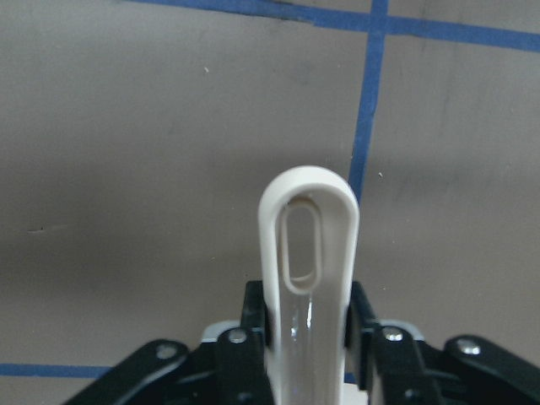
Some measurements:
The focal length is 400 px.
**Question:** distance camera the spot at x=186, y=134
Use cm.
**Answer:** approx. 23.2cm

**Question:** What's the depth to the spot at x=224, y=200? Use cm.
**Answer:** approx. 24.5cm

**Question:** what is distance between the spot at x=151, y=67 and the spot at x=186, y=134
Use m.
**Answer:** approx. 0.041m

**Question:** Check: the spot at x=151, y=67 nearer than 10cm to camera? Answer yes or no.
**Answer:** no

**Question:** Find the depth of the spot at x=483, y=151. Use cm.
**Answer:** approx. 25.2cm

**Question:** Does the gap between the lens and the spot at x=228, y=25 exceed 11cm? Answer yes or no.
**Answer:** yes

